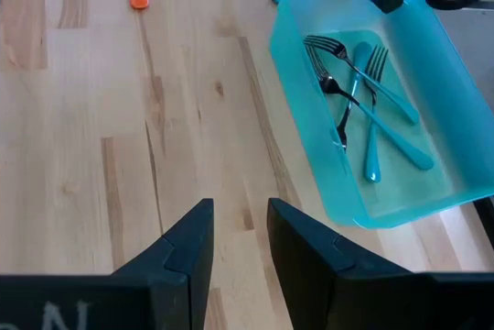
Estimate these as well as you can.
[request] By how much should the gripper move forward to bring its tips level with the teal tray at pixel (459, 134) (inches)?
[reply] 9.0 inches
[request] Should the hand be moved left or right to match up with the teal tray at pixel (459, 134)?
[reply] right
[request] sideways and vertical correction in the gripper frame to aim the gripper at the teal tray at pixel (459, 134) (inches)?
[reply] 10.4 inches right and 1.2 inches down
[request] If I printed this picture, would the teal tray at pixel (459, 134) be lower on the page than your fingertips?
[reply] no
